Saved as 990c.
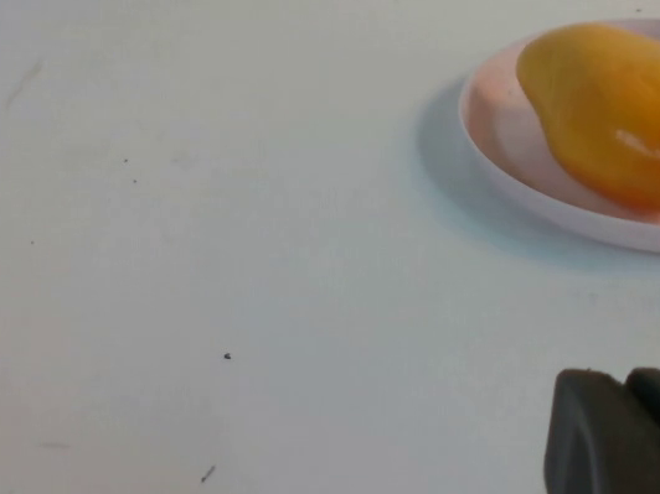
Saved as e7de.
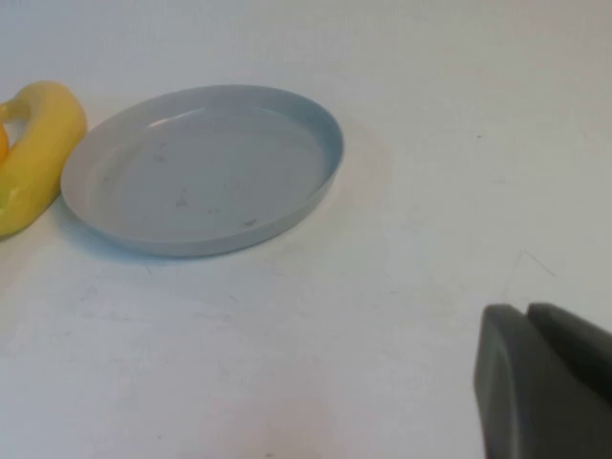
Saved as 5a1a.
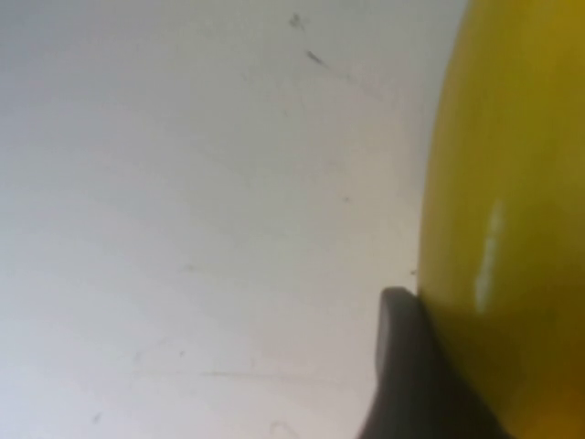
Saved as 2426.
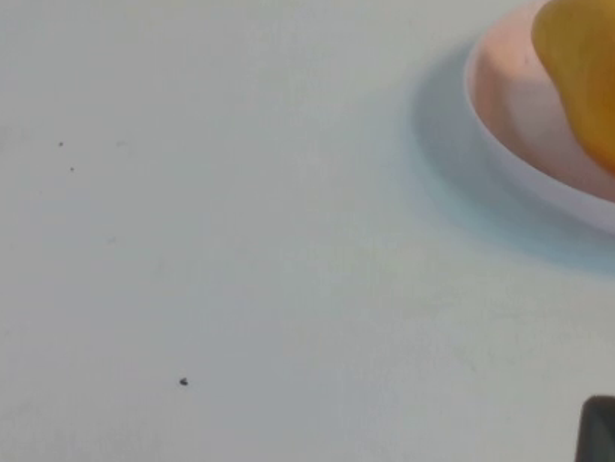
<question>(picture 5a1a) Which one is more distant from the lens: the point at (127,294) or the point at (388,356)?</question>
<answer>point at (127,294)</answer>
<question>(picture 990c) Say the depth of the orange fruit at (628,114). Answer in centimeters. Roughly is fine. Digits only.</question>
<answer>30</answer>
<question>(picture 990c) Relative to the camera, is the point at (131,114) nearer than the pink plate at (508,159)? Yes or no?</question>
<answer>no</answer>
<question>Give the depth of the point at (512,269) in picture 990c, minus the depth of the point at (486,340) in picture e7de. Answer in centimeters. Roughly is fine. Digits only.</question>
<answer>21</answer>
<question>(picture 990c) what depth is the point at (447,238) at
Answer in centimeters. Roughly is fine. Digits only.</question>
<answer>34</answer>
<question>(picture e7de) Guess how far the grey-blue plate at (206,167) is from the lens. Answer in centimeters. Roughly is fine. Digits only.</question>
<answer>42</answer>
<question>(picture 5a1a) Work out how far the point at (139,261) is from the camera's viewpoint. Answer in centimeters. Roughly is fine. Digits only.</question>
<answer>19</answer>
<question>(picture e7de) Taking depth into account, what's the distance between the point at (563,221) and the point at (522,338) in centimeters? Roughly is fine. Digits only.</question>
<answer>27</answer>
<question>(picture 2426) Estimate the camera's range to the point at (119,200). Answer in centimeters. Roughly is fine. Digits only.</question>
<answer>38</answer>
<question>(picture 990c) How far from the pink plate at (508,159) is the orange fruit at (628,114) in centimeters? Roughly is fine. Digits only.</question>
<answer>8</answer>
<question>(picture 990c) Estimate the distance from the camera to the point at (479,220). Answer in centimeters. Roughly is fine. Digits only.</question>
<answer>35</answer>
